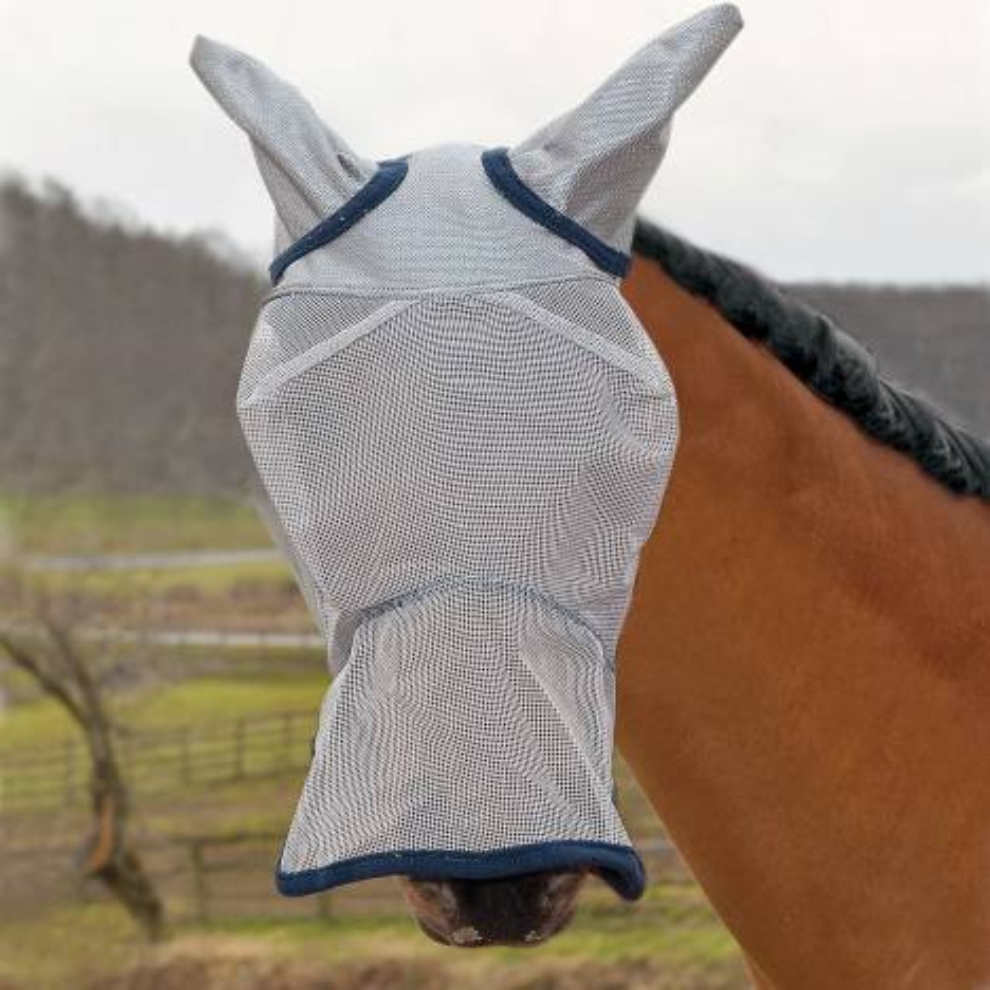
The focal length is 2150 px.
[request] Please give distance of the navy blue trim located at [479, 868] from the ear cover located at [282, 136].
[reply] 0.51 m
